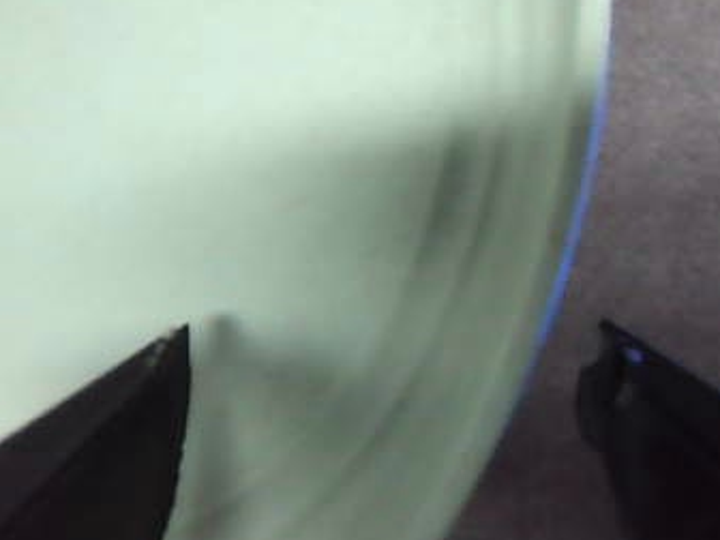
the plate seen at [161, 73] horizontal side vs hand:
Left
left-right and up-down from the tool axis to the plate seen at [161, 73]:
0.04 m to the left; 0.03 m up
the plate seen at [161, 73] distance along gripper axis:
0.05 m
